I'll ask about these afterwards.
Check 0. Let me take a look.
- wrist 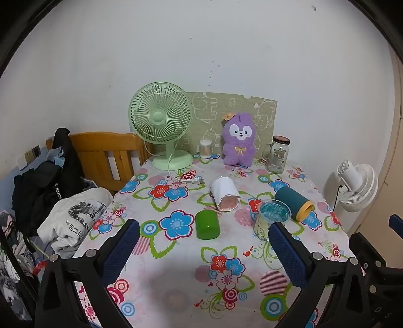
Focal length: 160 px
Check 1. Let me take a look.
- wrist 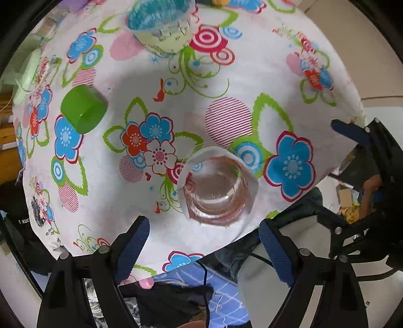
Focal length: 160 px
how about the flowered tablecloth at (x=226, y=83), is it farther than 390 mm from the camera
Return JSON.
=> {"result": false}
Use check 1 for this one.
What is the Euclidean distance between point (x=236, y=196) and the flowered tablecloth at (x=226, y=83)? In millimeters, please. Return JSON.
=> {"result_mm": 134}
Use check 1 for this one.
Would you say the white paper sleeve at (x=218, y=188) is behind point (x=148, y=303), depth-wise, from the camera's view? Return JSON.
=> {"result": false}
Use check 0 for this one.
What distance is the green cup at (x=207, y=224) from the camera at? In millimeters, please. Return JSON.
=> {"result_mm": 301}
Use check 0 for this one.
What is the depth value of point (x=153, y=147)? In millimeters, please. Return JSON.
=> {"result_mm": 722}
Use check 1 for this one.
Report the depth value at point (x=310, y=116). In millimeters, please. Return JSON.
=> {"result_mm": 167}
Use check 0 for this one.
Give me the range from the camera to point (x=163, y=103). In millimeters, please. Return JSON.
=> {"result_mm": 434}
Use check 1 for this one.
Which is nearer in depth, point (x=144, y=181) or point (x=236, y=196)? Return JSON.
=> {"result": "point (x=236, y=196)"}
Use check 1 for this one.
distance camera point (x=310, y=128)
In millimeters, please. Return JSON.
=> {"result_mm": 172}
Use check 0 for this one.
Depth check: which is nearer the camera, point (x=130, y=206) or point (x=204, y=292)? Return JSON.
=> {"result": "point (x=204, y=292)"}
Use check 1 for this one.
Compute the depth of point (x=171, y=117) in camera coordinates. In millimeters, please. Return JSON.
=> {"result_mm": 172}
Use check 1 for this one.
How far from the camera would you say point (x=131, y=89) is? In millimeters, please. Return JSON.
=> {"result_mm": 161}
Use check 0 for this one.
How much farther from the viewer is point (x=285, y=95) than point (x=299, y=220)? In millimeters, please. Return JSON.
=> {"result_mm": 202}
